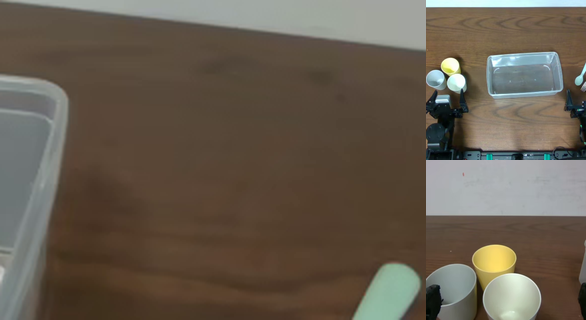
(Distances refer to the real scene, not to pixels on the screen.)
Q: How far do you reckon the spot at (146, 39) is from the spot at (281, 249)? No need to be exact.
A: 27 cm
Q: How far do you reckon the spot at (241, 66) is from the spot at (365, 202)? No need to be exact.
A: 18 cm
Q: How far do you reckon the spot at (229, 16) is from the spot at (399, 22)? No need to be exact.
A: 16 cm
Q: What's the distance from my viewpoint to the spot at (66, 152)? No need to be exact.
A: 42 cm
Q: How far is the spot at (365, 202) from me, looking through this camera? No need to be exact.
A: 42 cm
Q: Estimate the distance between the camera and the spot at (241, 66). No need to be exact.
A: 55 cm
